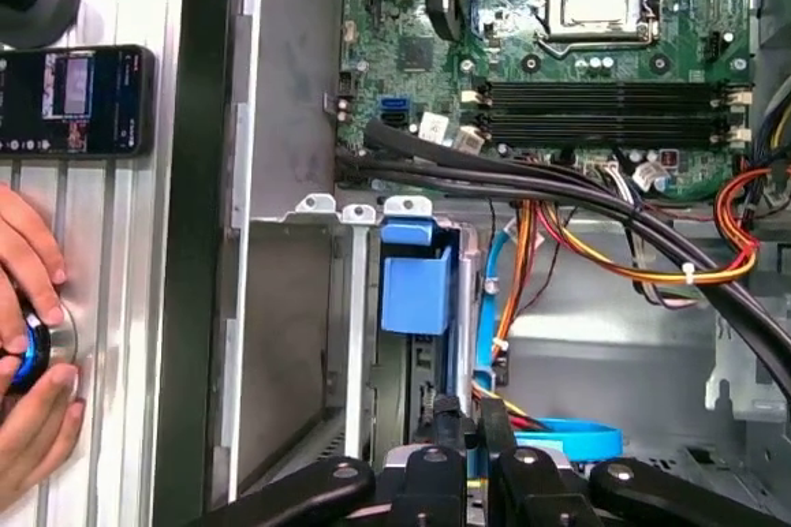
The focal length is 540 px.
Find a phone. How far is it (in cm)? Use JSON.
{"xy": [79, 103], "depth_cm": 37.9}
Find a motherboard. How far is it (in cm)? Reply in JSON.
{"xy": [553, 15], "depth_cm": 32.5}
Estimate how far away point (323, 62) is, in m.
0.323
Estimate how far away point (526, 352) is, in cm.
33.7
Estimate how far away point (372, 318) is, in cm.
20.3
